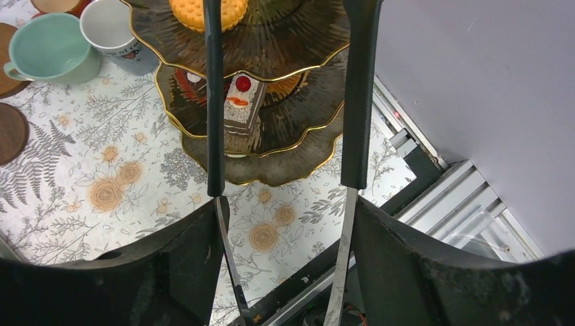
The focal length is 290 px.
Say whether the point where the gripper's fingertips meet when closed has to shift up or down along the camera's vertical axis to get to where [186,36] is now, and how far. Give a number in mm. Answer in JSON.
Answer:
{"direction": "up", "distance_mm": 95}

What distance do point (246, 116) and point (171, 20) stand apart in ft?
0.325

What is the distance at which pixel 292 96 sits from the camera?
28.3 cm

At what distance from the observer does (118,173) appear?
39.8 centimetres

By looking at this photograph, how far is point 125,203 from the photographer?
39.2 cm

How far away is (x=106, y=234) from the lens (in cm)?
38.4

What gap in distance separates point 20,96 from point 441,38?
563mm

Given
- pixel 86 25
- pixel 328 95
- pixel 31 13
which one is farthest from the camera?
pixel 31 13

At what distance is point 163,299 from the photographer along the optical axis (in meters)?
0.075

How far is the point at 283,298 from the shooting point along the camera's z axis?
0.399 meters

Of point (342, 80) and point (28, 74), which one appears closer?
point (342, 80)

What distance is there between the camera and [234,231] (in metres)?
0.398

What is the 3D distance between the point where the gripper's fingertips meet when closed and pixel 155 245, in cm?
7.5

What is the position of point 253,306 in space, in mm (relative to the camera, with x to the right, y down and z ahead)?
(-49, 187, 390)

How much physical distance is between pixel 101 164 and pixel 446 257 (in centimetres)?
44.2

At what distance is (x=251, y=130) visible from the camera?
271mm

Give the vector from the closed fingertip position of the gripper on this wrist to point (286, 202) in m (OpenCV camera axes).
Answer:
(-0.005, 0.032, 0.260)

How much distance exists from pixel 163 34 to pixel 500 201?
1.601 feet

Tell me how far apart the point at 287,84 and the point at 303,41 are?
0.112m

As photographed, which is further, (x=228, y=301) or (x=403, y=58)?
(x=403, y=58)

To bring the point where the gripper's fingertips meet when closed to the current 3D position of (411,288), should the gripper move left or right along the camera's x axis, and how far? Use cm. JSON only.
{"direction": "right", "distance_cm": 3.1}

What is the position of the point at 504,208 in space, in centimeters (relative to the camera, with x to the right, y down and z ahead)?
(32.0, 6.2, 43.3)

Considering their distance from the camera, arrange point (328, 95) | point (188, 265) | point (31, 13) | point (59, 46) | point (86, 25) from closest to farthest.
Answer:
point (188, 265), point (328, 95), point (86, 25), point (59, 46), point (31, 13)

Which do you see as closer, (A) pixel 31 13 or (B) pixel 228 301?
(B) pixel 228 301

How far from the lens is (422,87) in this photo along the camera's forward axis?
1.401ft

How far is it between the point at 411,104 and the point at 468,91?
0.110m

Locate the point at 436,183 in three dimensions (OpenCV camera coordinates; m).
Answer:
(0.221, 0.025, 0.442)
